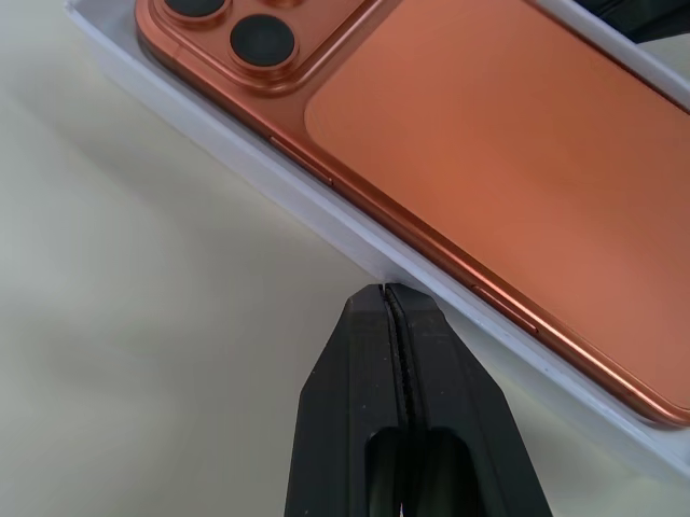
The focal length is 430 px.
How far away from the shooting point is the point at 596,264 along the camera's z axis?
9.0 cm

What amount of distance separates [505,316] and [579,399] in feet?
0.075

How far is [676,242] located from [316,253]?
83mm

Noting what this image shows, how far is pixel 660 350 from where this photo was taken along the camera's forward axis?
0.088 meters

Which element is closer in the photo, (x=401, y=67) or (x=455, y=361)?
(x=455, y=361)

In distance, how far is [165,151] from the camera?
0.106 meters

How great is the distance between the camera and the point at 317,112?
89 millimetres

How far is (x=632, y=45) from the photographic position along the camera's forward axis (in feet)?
0.357

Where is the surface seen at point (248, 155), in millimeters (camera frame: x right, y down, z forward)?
(-21, -22, 90)

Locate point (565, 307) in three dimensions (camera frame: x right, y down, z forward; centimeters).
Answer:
(4.5, 1.0, 8.7)

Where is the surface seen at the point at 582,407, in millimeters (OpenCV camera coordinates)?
(51, 32, 90)

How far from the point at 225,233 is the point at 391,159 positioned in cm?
4.4

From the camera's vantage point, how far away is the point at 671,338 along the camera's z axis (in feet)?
0.291

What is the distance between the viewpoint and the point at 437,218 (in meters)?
0.087

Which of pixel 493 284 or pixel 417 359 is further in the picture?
pixel 493 284

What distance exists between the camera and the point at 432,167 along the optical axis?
3.54 inches

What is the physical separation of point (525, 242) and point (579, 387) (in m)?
0.032

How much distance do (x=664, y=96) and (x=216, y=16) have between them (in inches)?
4.40

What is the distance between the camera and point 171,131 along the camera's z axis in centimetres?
10.6

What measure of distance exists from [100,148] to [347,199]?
0.064m
